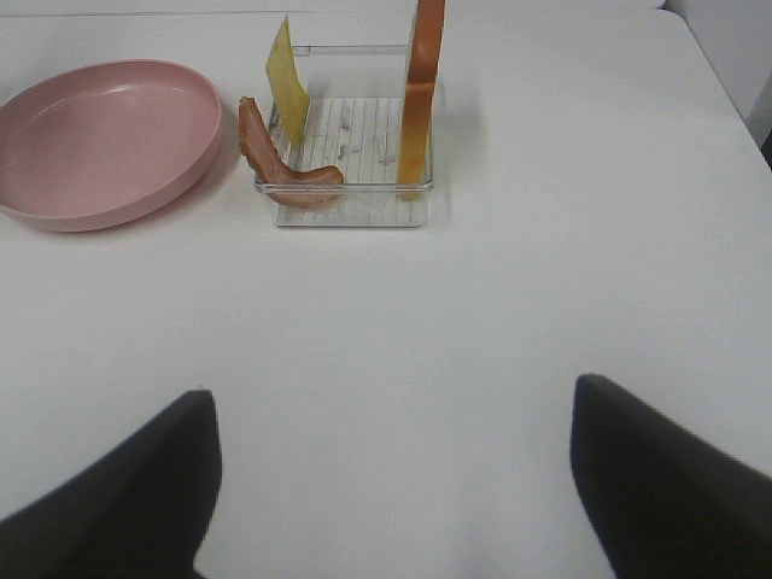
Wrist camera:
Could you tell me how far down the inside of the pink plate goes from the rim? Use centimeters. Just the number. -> 2.3
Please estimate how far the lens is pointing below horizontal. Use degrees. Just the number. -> 53
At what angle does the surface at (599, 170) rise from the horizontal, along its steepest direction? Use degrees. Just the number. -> 0
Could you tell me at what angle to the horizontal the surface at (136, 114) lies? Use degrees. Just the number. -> 1
